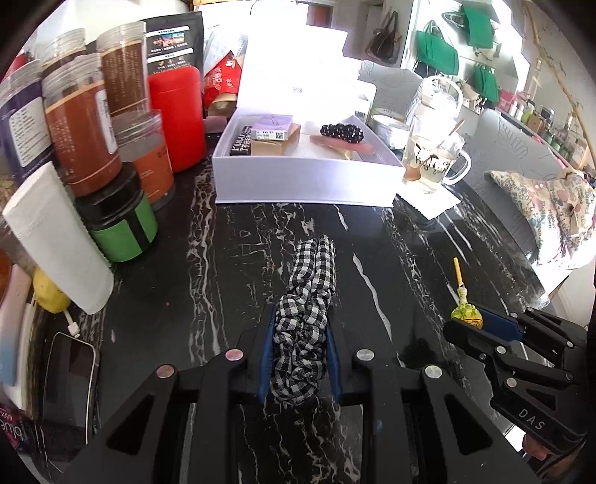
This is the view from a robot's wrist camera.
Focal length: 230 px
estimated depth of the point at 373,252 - 8.8 inches
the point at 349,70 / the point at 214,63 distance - 14.3 inches
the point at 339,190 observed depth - 10.1 inches
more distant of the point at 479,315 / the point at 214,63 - the point at 214,63
